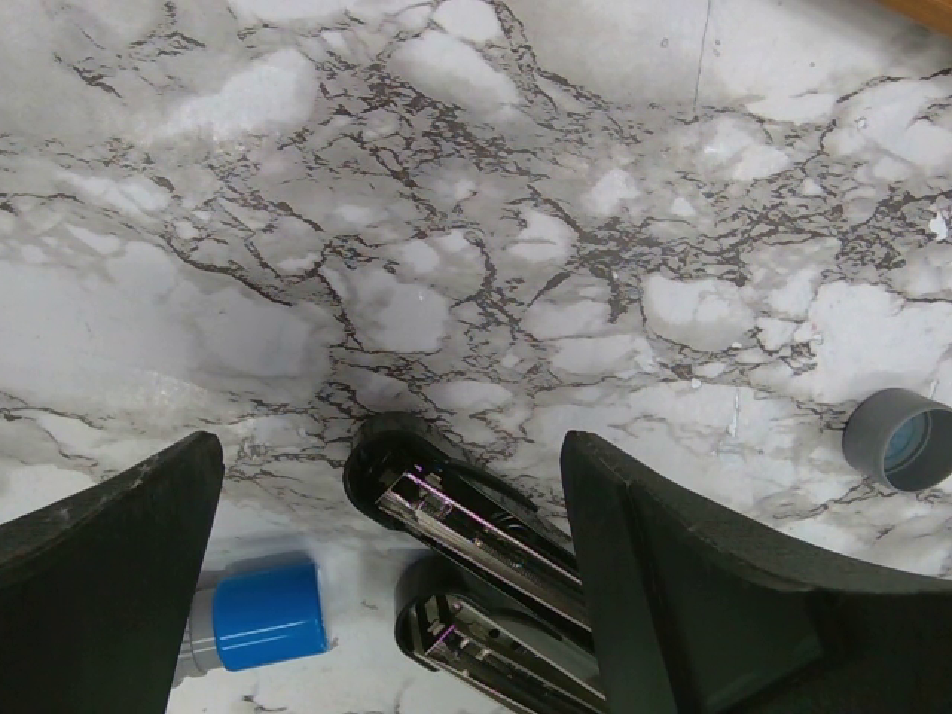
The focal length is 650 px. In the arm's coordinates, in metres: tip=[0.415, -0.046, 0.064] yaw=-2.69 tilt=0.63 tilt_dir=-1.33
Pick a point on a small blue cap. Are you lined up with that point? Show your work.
Small blue cap: pixel (268, 613)
Where the gripper would land if lowered straight down: (376, 386)
Gap right in the image ≈ -0.035 m
Gap up in the image ≈ -0.063 m
Image right, in the arm's axes = (cos(yaw), sin(yaw)) = (cos(-2.69), sin(-2.69)) = (-0.900, -0.436)
Image up, in the arm's axes = (-sin(yaw), cos(yaw)) = (0.436, -0.900)
Move = gap right × image right + gap up × image up = -0.035 × (-0.900, -0.436) + (-0.063) × (0.436, -0.900) = (0.004, 0.072) m
Goal = tip + move = (0.415, -0.046) + (0.004, 0.072) = (0.419, 0.026) m
Distance to move = √(0.004² + 0.072²) = 0.072 m
Lined up (within 0.02 m)? 0.072 ≥ 0.02, so no
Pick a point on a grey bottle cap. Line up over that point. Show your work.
Grey bottle cap: pixel (903, 432)
Where the gripper would land if lowered straight down: (376, 386)
Gap right in the image ≈ 0.184 m
Gap up in the image ≈ -0.025 m
Image right, in the arm's axes = (cos(yaw), sin(yaw)) = (cos(-2.69), sin(-2.69)) = (-0.900, -0.436)
Image up, in the arm's axes = (-sin(yaw), cos(yaw)) = (0.436, -0.900)
Move = gap right × image right + gap up × image up = 0.184 × (-0.900, -0.436) + (-0.025) × (0.436, -0.900) = (-0.176, -0.058) m
Goal = tip + move = (0.415, -0.046) + (-0.176, -0.058) = (0.239, -0.104) m
Distance to move = √((-0.176)² + (-0.058)²) = 0.185 m
Lined up before the move (within 0.02 m)? 0.185 ≥ 0.02, so no
